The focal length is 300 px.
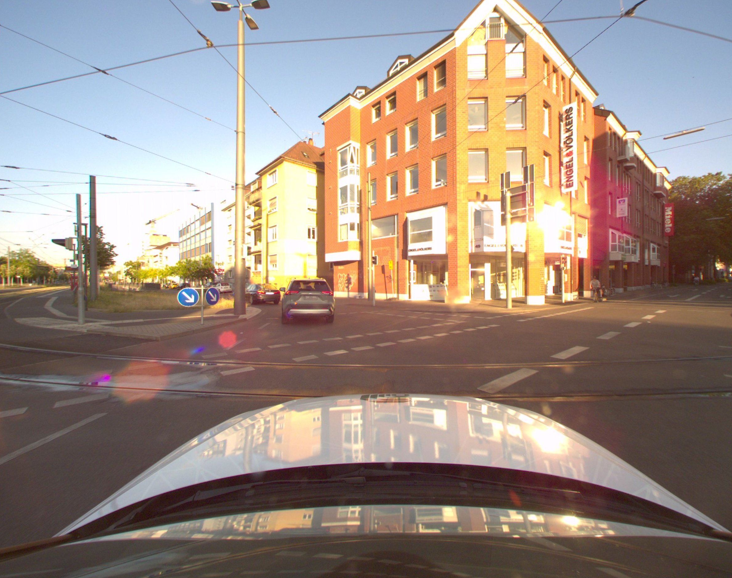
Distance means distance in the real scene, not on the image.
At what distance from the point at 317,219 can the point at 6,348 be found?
1196 inches

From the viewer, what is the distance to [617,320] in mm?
10541

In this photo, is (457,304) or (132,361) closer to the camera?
(132,361)

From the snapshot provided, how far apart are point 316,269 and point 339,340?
29242 mm

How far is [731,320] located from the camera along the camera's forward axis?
9623 mm

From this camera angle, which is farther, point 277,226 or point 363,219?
point 277,226

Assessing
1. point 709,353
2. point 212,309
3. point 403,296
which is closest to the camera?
point 709,353

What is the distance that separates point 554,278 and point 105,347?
102ft

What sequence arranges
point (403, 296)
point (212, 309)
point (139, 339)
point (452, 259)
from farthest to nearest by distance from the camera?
point (403, 296) → point (452, 259) → point (212, 309) → point (139, 339)

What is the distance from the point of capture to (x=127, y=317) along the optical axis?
43.2 ft

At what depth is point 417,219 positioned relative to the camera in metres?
20.6

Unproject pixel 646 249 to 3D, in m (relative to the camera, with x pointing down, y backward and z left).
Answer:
(-5.08, -36.72, -36.16)

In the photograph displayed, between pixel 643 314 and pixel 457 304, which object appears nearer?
pixel 643 314

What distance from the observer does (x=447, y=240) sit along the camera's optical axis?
765 inches

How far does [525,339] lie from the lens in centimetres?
739

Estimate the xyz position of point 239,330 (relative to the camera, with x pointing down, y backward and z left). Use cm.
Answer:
(122, -929, 378)

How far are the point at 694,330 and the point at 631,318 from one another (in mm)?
2942

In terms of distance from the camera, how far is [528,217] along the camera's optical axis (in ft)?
49.7

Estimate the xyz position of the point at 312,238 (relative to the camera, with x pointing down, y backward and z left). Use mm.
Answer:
(-5896, -35919, 6342)

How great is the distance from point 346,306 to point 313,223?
65.5 feet

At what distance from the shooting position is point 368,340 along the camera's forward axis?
298 inches

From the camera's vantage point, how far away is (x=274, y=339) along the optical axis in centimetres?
780

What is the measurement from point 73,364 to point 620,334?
1241 centimetres
